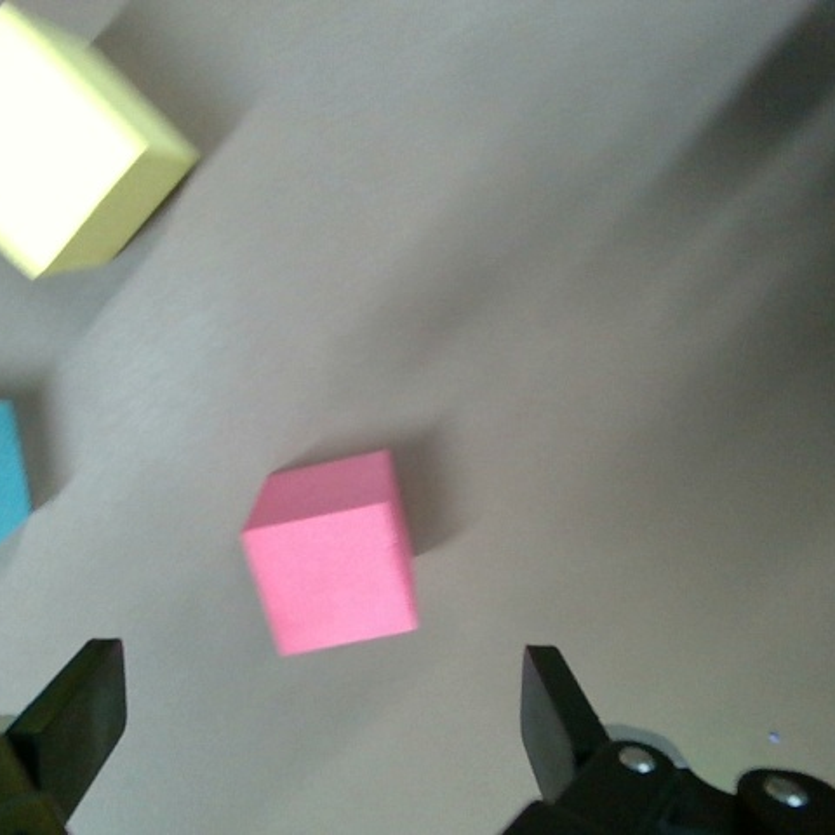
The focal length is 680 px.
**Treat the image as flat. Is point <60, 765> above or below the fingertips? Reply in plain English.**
In the image, point <60, 765> is below the fingertips.

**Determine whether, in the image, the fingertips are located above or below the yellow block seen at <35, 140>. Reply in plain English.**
The fingertips appear below the yellow block seen at <35, 140> in the image.

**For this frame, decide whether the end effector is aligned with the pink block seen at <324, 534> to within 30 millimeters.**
yes

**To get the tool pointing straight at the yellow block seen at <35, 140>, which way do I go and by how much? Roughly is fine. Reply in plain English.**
That's 99 millimeters to the left and 150 millimeters up.

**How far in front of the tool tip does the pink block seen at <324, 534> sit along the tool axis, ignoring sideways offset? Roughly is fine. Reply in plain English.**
Close to 105 millimeters.

